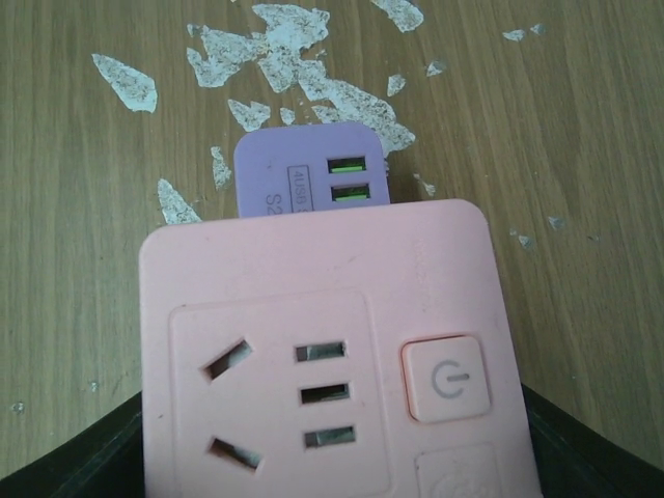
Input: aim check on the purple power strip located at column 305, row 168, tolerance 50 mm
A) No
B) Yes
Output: B) Yes
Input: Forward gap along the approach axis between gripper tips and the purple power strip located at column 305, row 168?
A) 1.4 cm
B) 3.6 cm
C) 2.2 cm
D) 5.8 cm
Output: D) 5.8 cm
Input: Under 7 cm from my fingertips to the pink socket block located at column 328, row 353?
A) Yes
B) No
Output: A) Yes
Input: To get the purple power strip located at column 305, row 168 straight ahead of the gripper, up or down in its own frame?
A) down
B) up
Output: B) up
